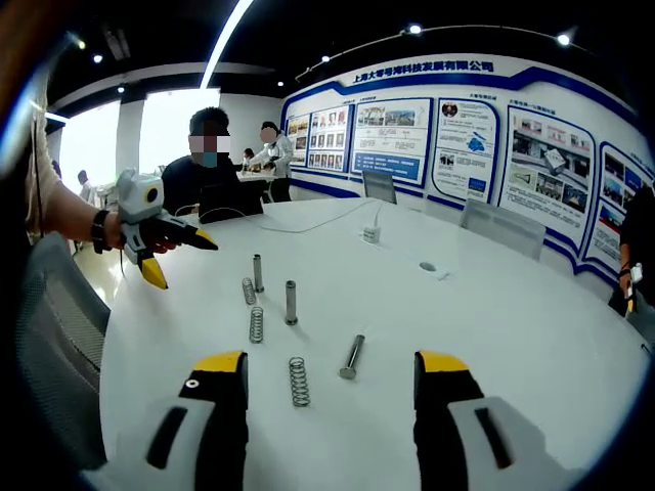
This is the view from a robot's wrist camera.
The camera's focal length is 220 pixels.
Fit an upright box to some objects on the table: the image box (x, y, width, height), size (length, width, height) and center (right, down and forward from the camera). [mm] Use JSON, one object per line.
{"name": "metal pin", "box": [339, 334, 26, 46], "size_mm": [54, 15, 15], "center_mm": [27, 116, 205]}

